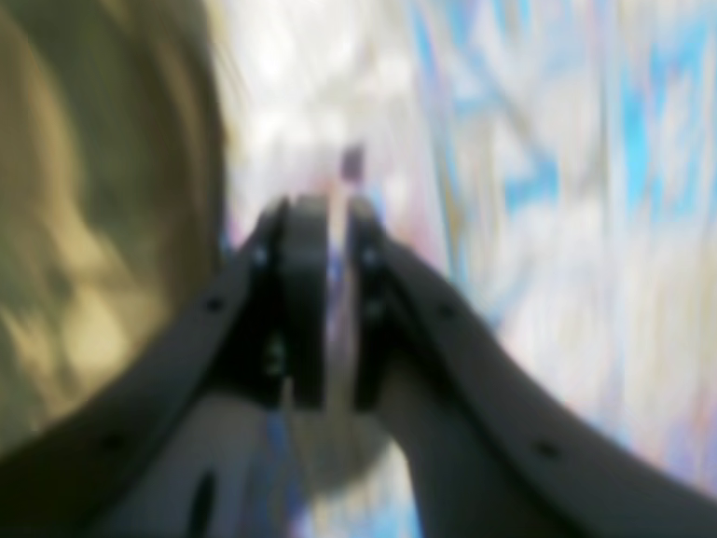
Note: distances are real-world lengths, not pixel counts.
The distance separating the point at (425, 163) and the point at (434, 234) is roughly 0.031 m.
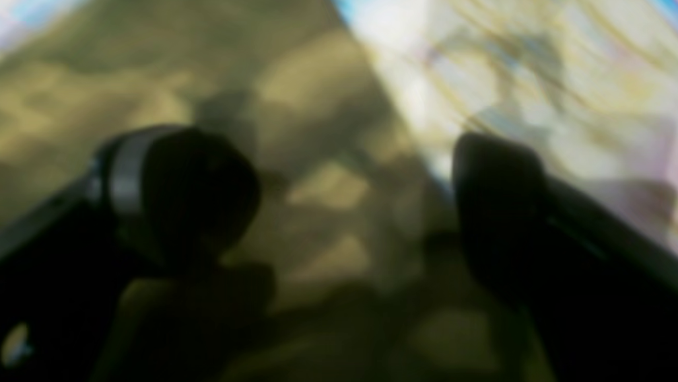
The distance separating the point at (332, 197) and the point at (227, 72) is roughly 0.057 m.
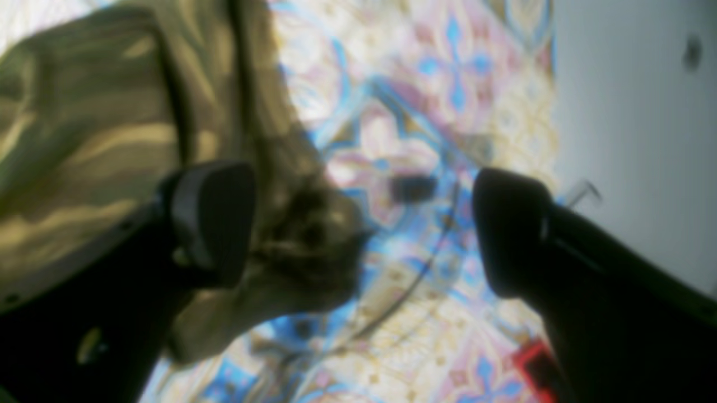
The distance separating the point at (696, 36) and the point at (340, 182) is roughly 0.328 m.
